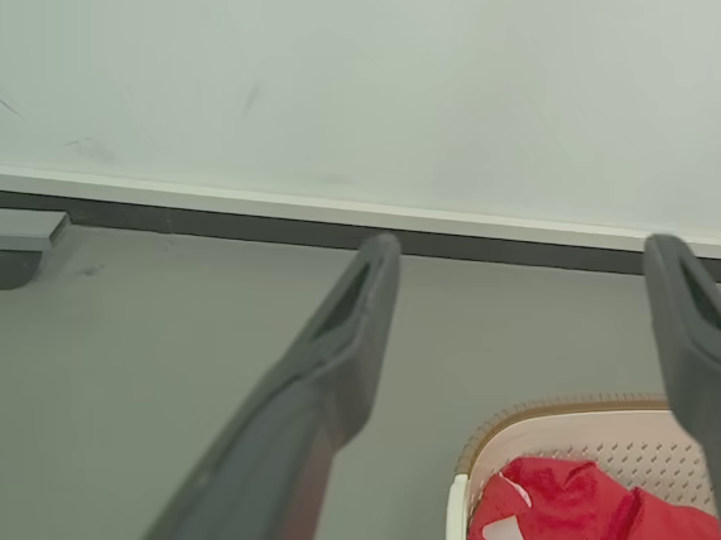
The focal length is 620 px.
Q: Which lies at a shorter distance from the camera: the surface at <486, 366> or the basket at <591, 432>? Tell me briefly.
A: The basket at <591, 432>.
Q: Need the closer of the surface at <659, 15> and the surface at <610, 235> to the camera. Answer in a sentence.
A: That would be the surface at <659, 15>.
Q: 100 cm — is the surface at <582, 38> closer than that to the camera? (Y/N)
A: Y.
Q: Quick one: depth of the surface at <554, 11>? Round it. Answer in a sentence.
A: I'd say 55 cm.
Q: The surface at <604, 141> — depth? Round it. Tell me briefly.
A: About 63 cm from the camera.
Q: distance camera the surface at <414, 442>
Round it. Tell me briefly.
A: About 58 cm from the camera.
